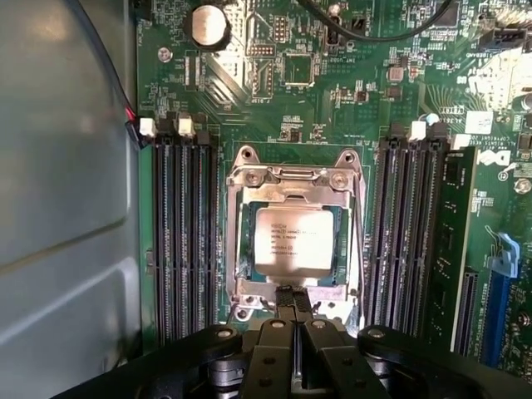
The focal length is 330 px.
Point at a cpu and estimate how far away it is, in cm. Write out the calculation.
Location: (293, 241)
Edges: (253, 241), (332, 246)
Apparent span = √((332 - 253)² + (246 - 241)²) = 79 px
Physical span ≈ 4.3 cm
Distance from the camera = focal length · physical span / apparent span = 330 · 4.3 / 79 = 18.0 cm
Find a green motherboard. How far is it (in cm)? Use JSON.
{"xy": [349, 109], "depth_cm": 17.5}
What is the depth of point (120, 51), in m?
0.167
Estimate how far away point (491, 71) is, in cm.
16.7
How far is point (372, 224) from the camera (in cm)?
18.1
